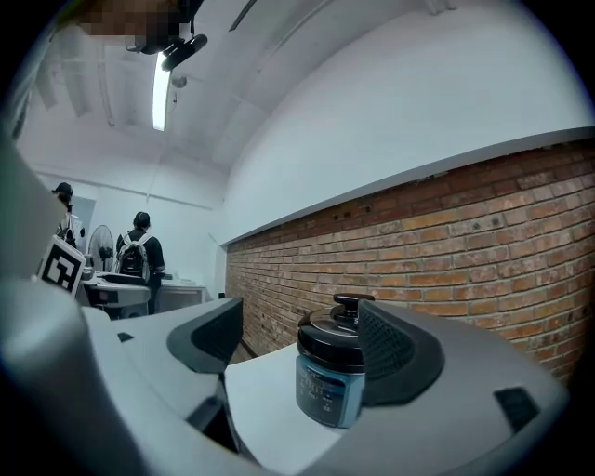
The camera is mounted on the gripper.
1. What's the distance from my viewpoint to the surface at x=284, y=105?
1.362 m.
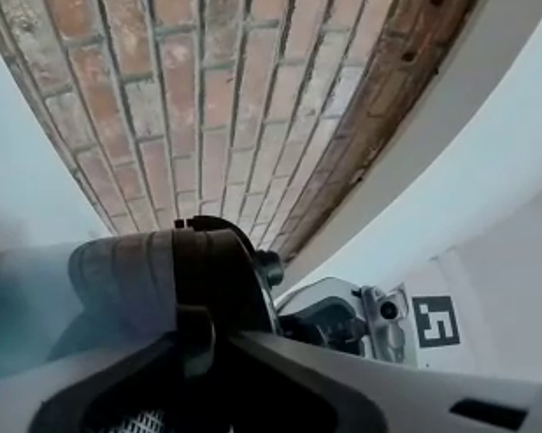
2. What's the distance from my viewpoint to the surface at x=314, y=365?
0.079 m.
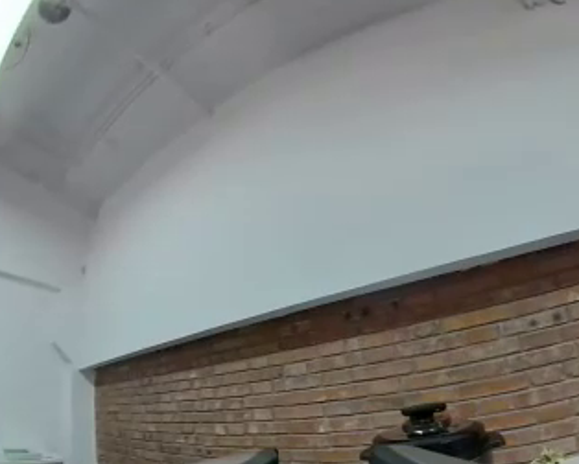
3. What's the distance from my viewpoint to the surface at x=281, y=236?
1.201 m.
